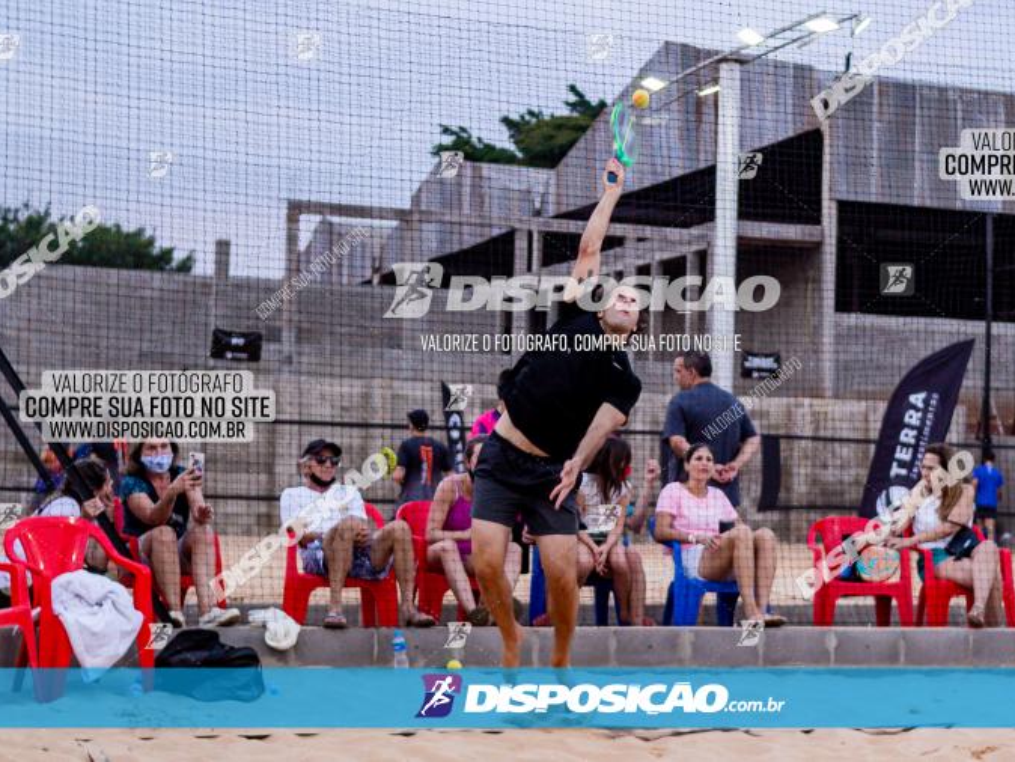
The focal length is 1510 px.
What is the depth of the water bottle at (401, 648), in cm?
705.5
